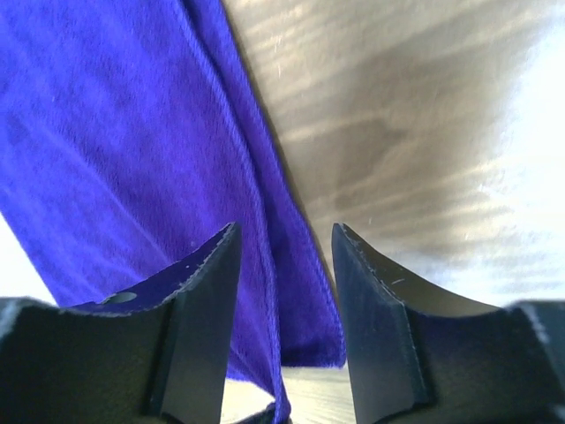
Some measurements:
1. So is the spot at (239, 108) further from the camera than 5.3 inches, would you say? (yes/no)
Yes.
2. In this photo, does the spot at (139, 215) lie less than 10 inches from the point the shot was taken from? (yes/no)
Yes.
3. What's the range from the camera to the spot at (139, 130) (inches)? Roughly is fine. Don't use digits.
Eight inches.
